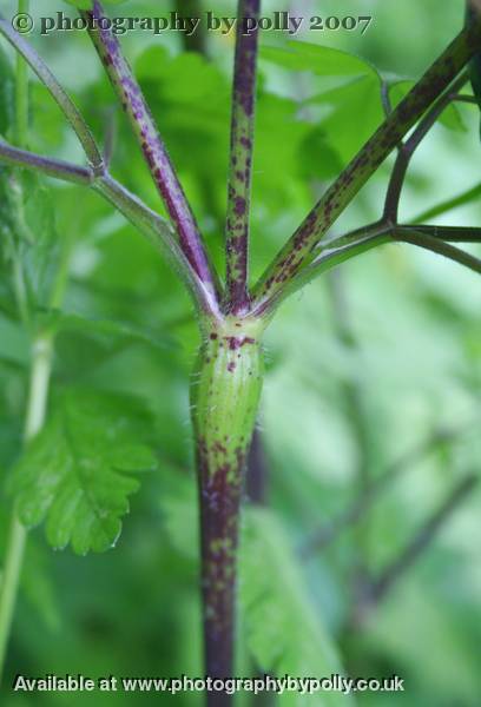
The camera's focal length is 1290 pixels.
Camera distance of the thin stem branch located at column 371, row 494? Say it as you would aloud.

Twenty-seven centimetres.

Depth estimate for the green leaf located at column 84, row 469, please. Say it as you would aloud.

Seventeen centimetres.

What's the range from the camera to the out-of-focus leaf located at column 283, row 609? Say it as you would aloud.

Eighteen centimetres.

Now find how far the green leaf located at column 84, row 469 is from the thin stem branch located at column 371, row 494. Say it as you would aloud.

Twelve centimetres.

